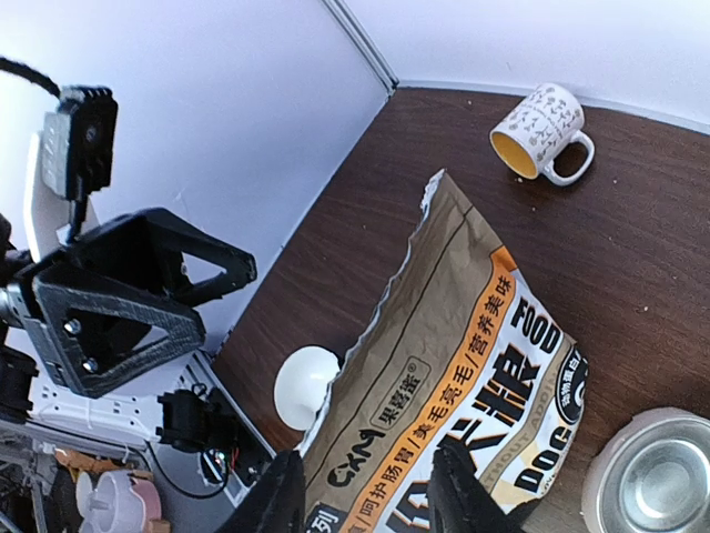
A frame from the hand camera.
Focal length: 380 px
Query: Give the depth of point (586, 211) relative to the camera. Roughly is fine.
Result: around 43 cm
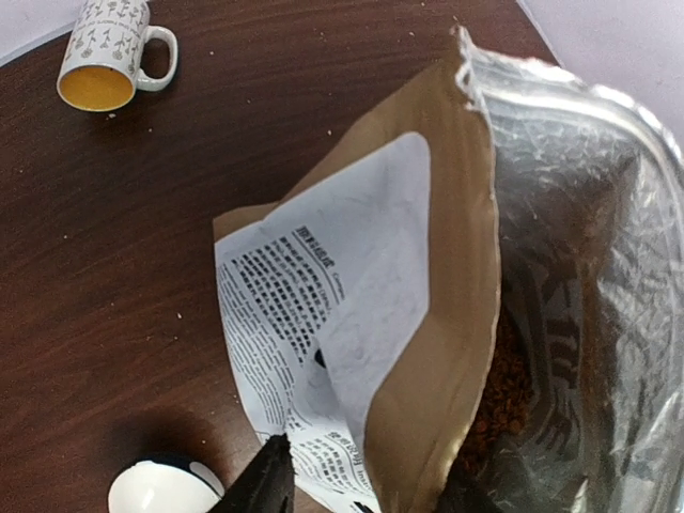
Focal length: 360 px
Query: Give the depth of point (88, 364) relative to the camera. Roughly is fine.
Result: around 28 cm
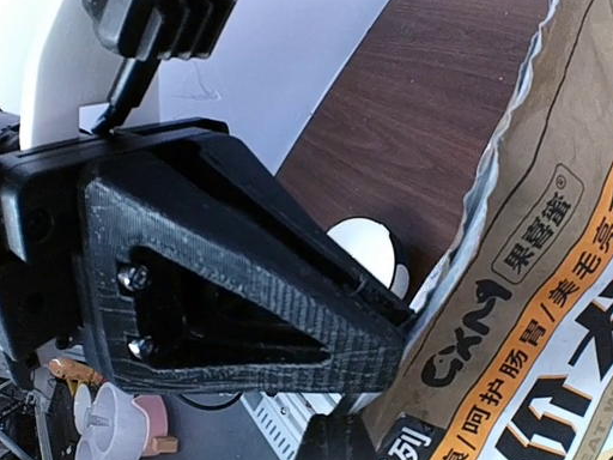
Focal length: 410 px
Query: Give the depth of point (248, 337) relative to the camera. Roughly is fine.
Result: around 10 cm
